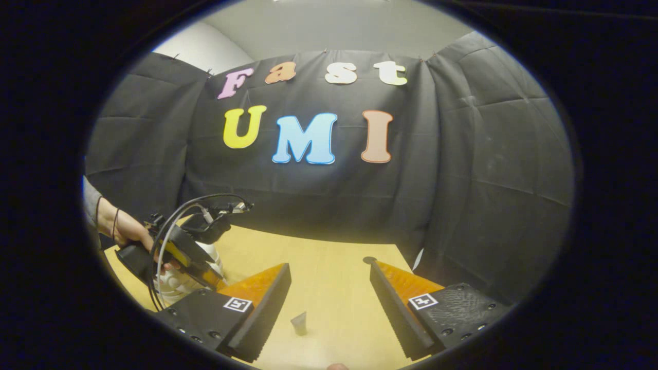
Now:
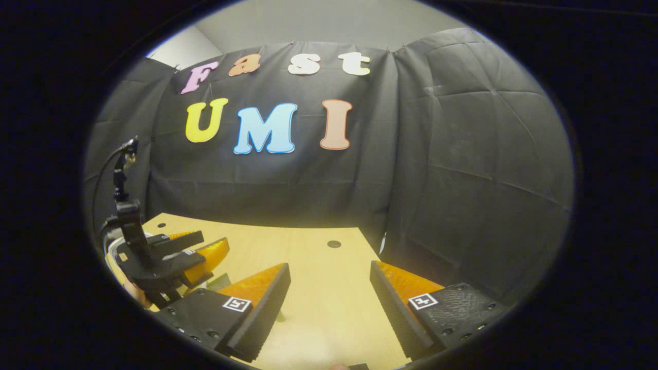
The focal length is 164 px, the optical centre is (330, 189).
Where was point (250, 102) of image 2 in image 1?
[288, 110]
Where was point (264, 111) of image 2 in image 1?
[304, 121]
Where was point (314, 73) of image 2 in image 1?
[352, 83]
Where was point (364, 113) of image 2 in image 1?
[405, 125]
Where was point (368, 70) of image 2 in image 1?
[405, 79]
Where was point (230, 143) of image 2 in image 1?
[268, 151]
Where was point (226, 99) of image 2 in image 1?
[264, 107]
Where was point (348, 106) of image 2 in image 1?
[389, 117]
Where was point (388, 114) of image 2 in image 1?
[429, 125]
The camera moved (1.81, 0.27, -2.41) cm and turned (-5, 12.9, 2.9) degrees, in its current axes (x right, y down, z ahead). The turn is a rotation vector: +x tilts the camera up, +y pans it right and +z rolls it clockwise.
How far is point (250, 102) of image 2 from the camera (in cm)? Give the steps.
Match in image 1: (288, 110)
Lens distortion: too large to triangulate
Depth by eye ≈ 71.0 cm
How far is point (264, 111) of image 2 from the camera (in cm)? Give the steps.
Match in image 1: (304, 121)
Lens distortion: too large to triangulate
Depth by eye ≈ 73.4 cm
